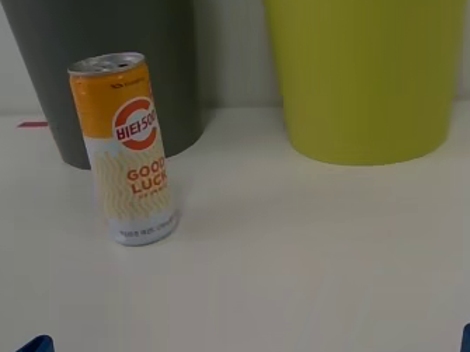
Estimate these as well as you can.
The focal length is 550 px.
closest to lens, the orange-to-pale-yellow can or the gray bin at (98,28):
The orange-to-pale-yellow can
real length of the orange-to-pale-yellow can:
5.5 in
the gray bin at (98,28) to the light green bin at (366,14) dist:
9.1 in
